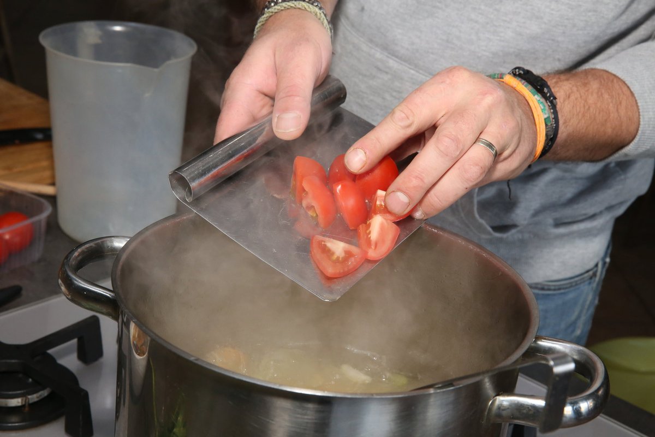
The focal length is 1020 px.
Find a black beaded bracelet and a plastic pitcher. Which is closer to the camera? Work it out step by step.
Black beaded bracelet: at (546, 96), depth ≈ 80.1 cm
Plastic pitcher: at (115, 123), depth ≈ 97.4 cm
Compare the depths: 80.1 < 97.4
Closer: black beaded bracelet
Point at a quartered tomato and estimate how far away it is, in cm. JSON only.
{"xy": [335, 256], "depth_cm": 70.3}
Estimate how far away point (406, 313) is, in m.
0.77
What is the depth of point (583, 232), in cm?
101.9
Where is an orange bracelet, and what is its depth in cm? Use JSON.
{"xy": [533, 107], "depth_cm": 79.5}
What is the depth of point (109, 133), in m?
0.98
